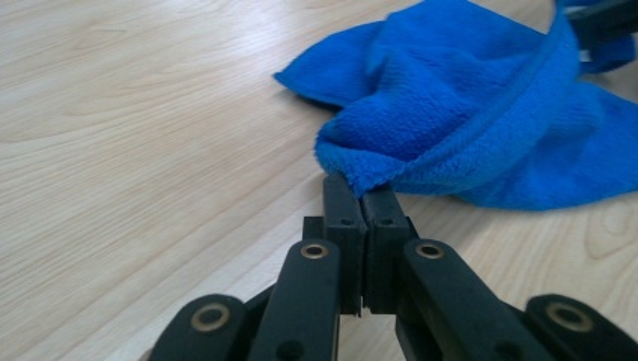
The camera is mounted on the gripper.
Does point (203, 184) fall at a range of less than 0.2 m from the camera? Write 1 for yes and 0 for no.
1
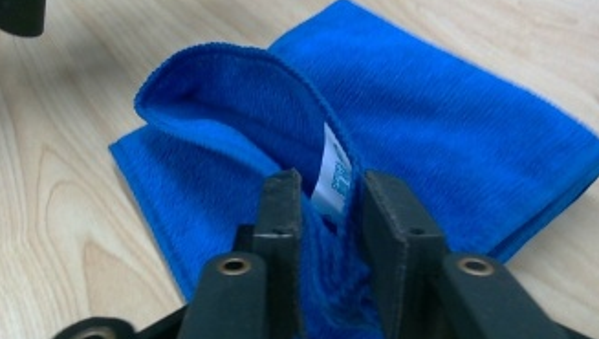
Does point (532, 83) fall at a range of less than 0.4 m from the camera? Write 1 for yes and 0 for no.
1
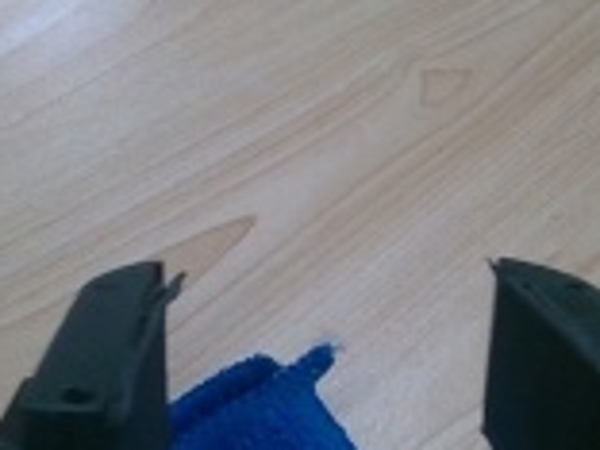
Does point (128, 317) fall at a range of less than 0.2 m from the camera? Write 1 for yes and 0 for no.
1
